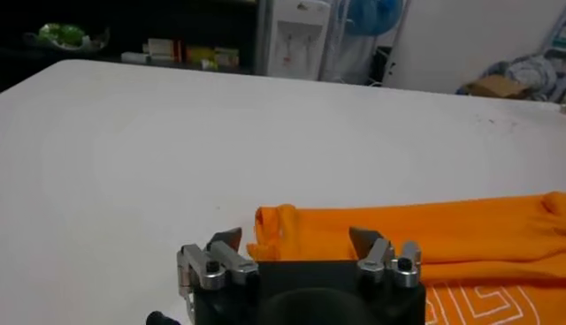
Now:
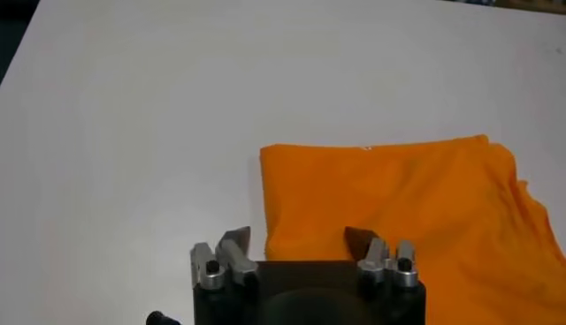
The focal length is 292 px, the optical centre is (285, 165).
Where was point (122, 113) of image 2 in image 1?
[28, 144]
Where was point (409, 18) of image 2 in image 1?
[337, 97]
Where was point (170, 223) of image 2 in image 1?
[4, 217]
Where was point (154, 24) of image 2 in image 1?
[100, 95]
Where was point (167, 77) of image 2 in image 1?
[86, 124]
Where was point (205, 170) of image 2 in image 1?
[70, 183]
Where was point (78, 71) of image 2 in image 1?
[14, 119]
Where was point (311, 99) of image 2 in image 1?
[206, 143]
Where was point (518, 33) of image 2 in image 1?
[450, 108]
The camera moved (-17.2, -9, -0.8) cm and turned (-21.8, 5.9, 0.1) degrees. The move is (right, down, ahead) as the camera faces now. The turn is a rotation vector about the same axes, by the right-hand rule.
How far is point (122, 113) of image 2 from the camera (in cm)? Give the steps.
Match in image 1: (28, 144)
Lens distortion: small
Corrected for the turn = (28, 144) rotated by (21.8, -5.9, -0.1) degrees = (-67, 14)
Parallax in x = -67 − 122 = -189 px
Pixels from centre = -67 − 285 = -352 px
Depth = (focal length × move right − pixels from centre × move ahead) / parallax = (292 × (-17.2) − (-352) × (-0.8)) / (-189) = (-5022.4 − 281.6) / (-189) = -5304 / (-189) = 28.1 cm
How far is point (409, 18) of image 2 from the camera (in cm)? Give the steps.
Match in image 1: (337, 97)
Lens distortion: small
Corrected for the turn = (337, 97) rotated by (21.8, -5.9, -0.1) degrees = (313, -37)
Parallax in x = 313 − 409 = -96 px
Pixels from centre = 313 − 285 = 28 px
Depth = (focal length × move right − pixels from centre × move ahead) / parallax = (292 × (-17.2) − 28 × (-0.8)) / (-96) = (-5022.4 − (-22.4)) / (-96) = -5000 / (-96) = 52.1 cm
